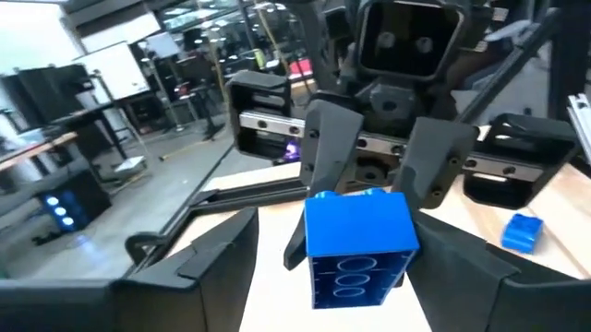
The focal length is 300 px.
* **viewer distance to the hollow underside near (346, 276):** 10.0 centimeters.
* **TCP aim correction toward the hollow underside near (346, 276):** Right: 0.6 centimeters, down: 1.3 centimeters.
